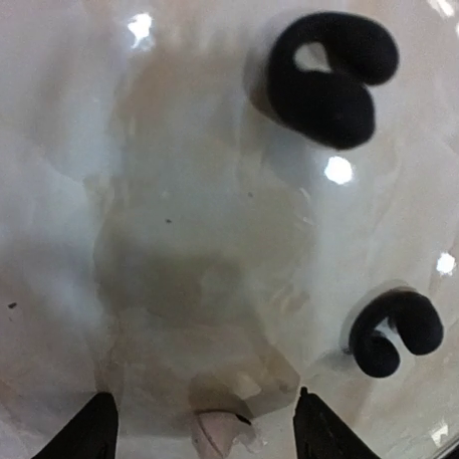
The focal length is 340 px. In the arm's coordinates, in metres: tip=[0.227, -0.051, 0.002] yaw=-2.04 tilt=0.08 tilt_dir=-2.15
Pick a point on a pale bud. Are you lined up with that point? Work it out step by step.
Pale bud: at (217, 434)
Where the gripper would land: (205, 413)
Gap right in the image ≈ 0.004 m
Gap up in the image ≈ -0.003 m
Image right, in the arm's axes = (cos(yaw), sin(yaw)) = (cos(-2.04), sin(-2.04)) = (-0.452, -0.892)
Image up, in the arm's axes = (-sin(yaw), cos(yaw)) = (0.892, -0.452)
Move = gap right × image right + gap up × image up = 0.004 × (-0.452, -0.892) + (-0.003) × (0.892, -0.452) = (-0.004, -0.002) m
New position = tip + move = (0.227, -0.051) + (-0.004, -0.002) = (0.223, -0.053) m
Distance to move = √((-0.004)² + (-0.002)²) = 0.004 m
Lined up (within 0.02 m)? 0.004 < 0.02, so yes
